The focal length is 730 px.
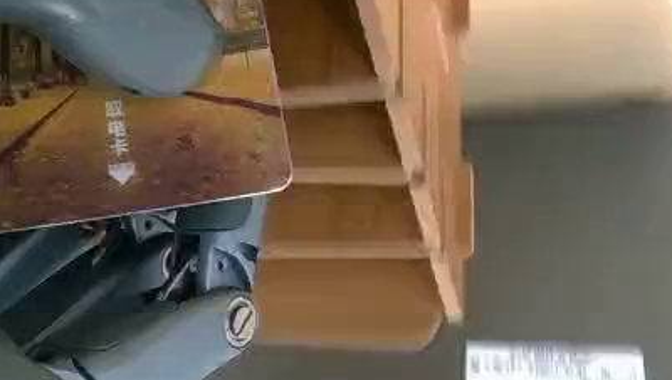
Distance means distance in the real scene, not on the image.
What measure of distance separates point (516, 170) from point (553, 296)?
0.067 m

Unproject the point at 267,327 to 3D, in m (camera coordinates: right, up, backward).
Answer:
(-0.022, -0.043, -0.231)

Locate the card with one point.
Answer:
(136, 110)

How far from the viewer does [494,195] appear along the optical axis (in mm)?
367

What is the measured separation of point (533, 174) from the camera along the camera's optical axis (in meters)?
0.369

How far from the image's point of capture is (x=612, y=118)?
0.380 m

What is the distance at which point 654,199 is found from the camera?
0.349 meters

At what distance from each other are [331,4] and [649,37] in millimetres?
207

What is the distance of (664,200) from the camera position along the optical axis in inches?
13.68

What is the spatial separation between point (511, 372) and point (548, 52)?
138 millimetres

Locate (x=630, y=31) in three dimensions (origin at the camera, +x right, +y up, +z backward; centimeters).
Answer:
(11.8, 6.6, -32.1)

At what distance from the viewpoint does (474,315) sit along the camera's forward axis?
1.105 ft

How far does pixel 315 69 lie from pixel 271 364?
22.1cm

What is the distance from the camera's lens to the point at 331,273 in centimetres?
23.2

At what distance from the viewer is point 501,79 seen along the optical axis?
1.187 feet
